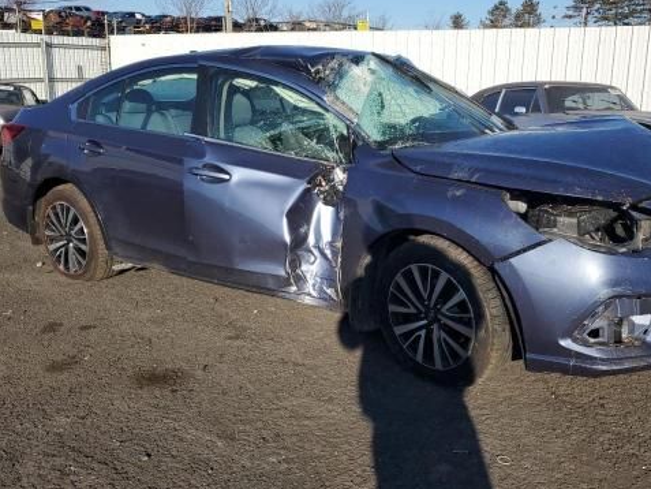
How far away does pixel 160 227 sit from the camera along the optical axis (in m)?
4.21

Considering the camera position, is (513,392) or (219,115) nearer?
(513,392)

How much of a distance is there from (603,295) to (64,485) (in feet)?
7.53

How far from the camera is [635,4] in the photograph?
102ft

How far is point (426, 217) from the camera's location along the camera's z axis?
3147 millimetres

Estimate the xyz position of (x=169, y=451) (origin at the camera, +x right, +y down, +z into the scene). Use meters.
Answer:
(-0.66, 0.88, 2.89)

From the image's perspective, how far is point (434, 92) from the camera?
436cm

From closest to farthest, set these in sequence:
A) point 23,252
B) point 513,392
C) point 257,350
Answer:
point 513,392, point 257,350, point 23,252

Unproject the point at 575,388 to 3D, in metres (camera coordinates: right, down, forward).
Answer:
(1.28, 0.74, 3.33)

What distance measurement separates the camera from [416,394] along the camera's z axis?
3284 millimetres

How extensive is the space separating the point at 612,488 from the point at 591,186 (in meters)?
1.23

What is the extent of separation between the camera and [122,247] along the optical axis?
4555 millimetres

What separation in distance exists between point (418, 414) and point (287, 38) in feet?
47.6

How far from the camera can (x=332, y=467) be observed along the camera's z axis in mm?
2713

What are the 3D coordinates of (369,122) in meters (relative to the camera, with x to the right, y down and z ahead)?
(0.24, -0.68, 3.65)

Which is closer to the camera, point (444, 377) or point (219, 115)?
point (444, 377)

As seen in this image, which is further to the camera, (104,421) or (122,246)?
(122,246)

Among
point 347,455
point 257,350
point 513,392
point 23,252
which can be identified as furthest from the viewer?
point 23,252

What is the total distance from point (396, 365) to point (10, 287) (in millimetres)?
3150

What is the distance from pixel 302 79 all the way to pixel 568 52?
1092cm

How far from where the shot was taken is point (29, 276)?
5403 millimetres

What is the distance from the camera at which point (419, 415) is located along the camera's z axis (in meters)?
3.08

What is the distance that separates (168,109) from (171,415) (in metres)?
1.99
